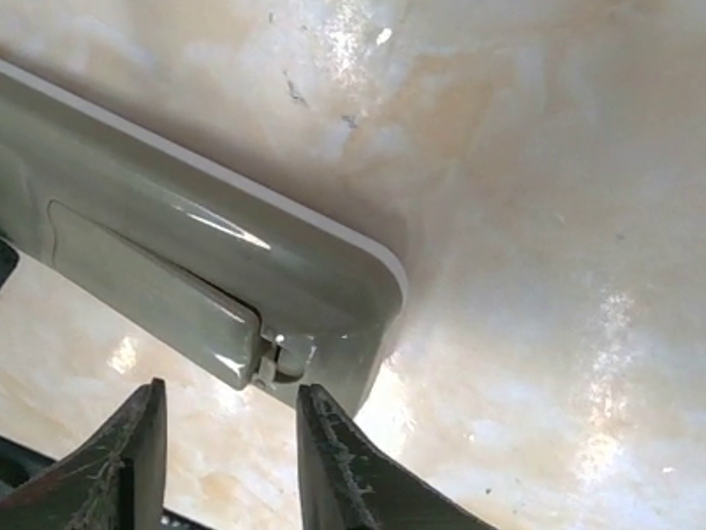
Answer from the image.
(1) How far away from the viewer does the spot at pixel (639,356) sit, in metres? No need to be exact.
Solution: 0.15m
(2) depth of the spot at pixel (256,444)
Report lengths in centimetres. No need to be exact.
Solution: 23cm
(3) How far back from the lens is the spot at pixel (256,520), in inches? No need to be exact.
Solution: 10in
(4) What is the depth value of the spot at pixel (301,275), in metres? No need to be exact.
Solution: 0.15m
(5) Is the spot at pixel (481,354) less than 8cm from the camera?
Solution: no
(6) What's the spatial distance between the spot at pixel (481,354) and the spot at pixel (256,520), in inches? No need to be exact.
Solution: 5in
